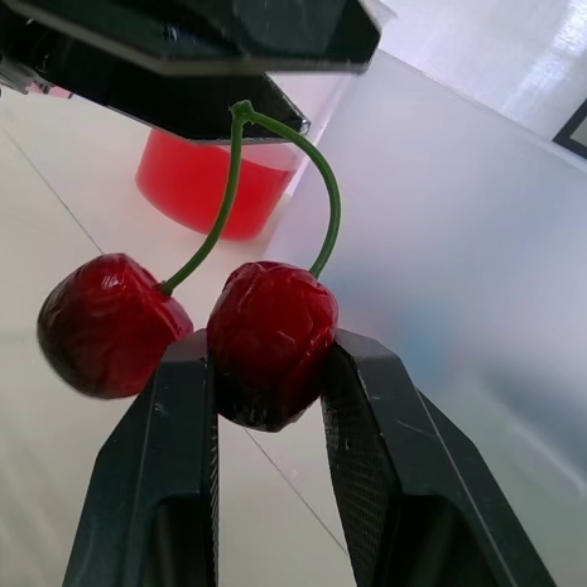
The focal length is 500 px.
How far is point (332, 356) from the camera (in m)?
0.08
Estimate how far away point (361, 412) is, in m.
0.07
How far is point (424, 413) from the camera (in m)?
0.07
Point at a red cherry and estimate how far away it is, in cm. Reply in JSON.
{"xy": [110, 325], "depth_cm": 9.5}
